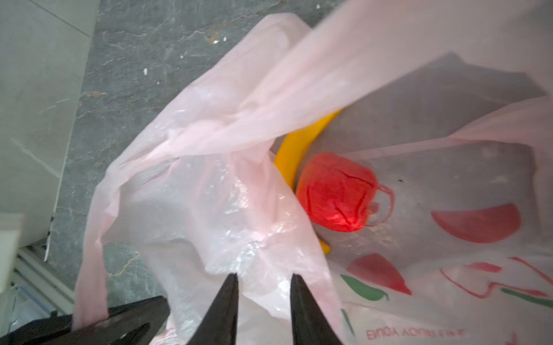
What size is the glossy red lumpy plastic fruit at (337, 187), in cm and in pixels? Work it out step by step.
Real size ≈ 5.9 cm
Opposite edges: (322, 226), (349, 160)
Size in the image = sqrt((349 - 322)^2 + (226 - 160)^2) = 71 px
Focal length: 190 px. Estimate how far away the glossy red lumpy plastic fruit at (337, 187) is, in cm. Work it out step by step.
Depth = focal length * real size / size in the image = 190 * 5.9 / 71 = 15.8 cm
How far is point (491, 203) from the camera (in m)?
0.176
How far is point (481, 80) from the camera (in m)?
0.180
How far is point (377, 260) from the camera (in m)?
0.202
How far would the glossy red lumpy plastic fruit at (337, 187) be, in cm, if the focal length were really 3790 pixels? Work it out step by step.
Depth = focal length * real size / size in the image = 3790 * 5.9 / 71 = 314.9 cm
